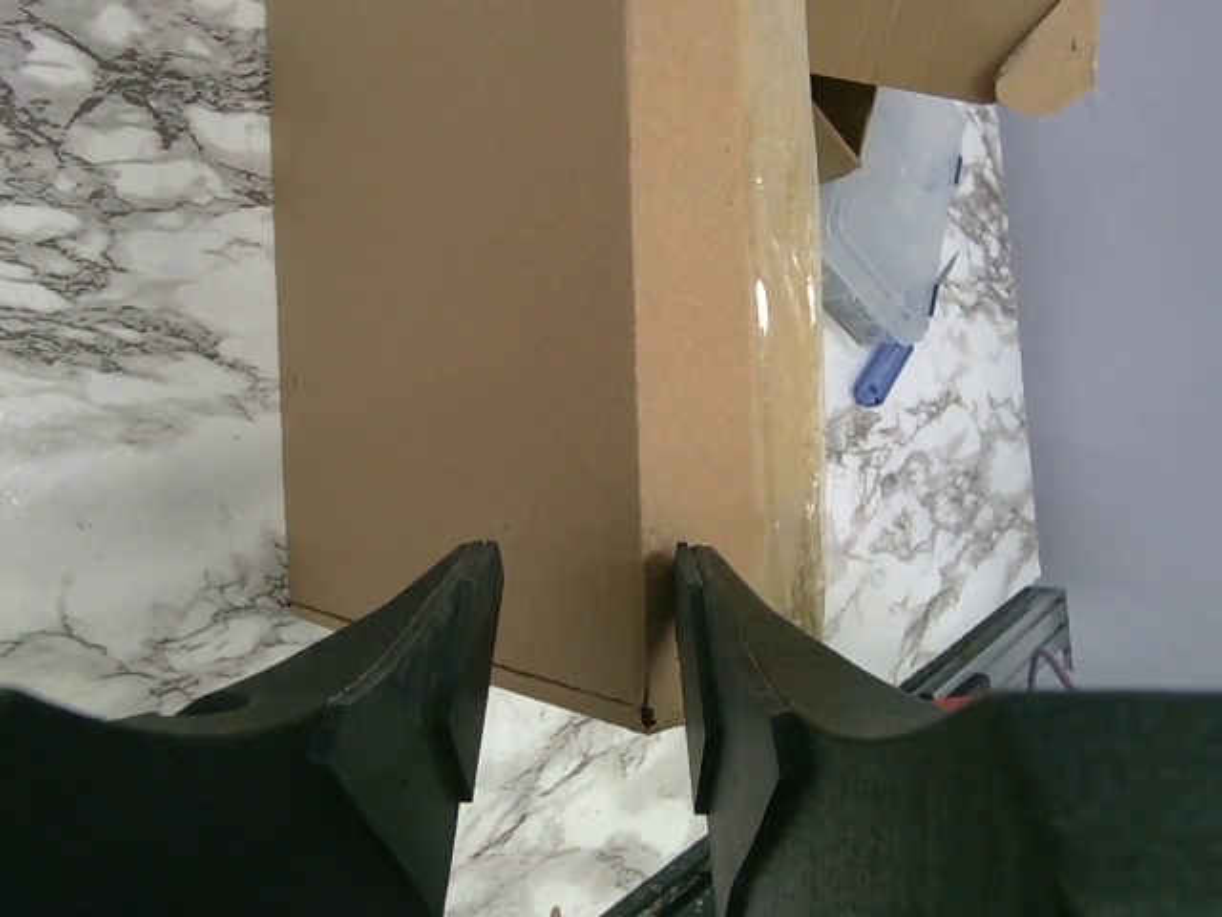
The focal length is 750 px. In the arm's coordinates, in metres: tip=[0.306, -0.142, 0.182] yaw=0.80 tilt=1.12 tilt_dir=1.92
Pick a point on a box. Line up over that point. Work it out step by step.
Box: pixel (516, 211)
Where the gripper would land: (378, 549)
Gap right in the picture ~ -0.001 m
Gap up in the picture ~ 0.080 m
Picture right, in the arm's axes = (cos(yaw), sin(yaw)) = (cos(0.80), sin(0.80)) = (0.697, 0.717)
Picture up, in the arm's axes = (-sin(yaw), cos(yaw)) = (-0.717, 0.697)
Move = gap right * picture right + gap up * picture up = -0.001 * (0.697, 0.717) + 0.080 * (-0.717, 0.697) = (-0.058, 0.055) m
New position = tip + move = (0.306, -0.142) + (-0.058, 0.055) = (0.248, -0.087) m
Length of the move = sqrt((-0.058)**2 + 0.055**2) = 0.080 m
Already lined up (within 0.02 m)? 0.080 >= 0.02, so no
